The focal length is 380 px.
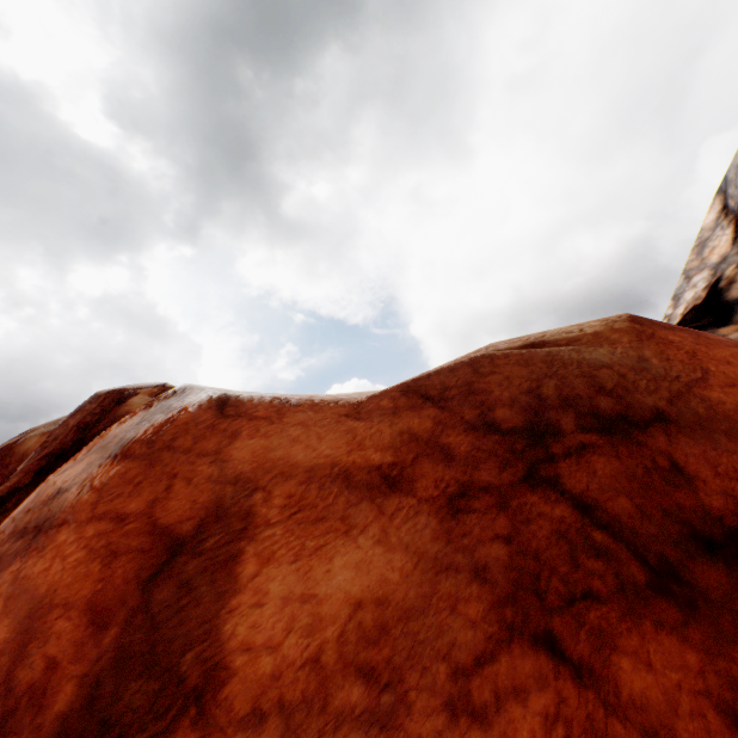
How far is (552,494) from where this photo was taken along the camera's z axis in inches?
111

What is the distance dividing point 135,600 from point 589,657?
2414mm

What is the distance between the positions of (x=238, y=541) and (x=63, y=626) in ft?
3.12

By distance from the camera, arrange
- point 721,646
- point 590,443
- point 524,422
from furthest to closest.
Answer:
point 524,422 → point 590,443 → point 721,646

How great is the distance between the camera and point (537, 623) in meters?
2.16

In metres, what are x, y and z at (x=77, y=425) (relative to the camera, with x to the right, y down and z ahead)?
(-5.74, 1.13, 7.49)

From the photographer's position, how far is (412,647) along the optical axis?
7.20ft

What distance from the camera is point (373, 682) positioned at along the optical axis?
6.64 ft

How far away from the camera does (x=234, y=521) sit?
8.55 feet

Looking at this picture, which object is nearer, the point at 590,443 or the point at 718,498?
the point at 718,498

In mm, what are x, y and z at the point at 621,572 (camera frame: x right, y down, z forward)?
(1469, 1189, 2229)

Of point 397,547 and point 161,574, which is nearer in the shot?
point 161,574

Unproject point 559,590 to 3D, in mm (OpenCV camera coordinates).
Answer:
(1138, 1329, 2288)

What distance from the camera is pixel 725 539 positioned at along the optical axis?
2.26 meters

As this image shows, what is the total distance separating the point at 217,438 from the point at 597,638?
9.84 ft

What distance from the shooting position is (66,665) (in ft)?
6.19

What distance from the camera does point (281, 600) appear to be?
225cm

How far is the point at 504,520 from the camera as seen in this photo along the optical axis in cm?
281

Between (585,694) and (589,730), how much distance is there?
0.14m

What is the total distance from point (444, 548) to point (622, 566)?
1.10 metres

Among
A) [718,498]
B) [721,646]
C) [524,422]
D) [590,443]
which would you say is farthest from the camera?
[524,422]

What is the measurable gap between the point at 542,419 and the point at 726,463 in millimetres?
1195

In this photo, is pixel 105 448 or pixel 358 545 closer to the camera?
pixel 358 545
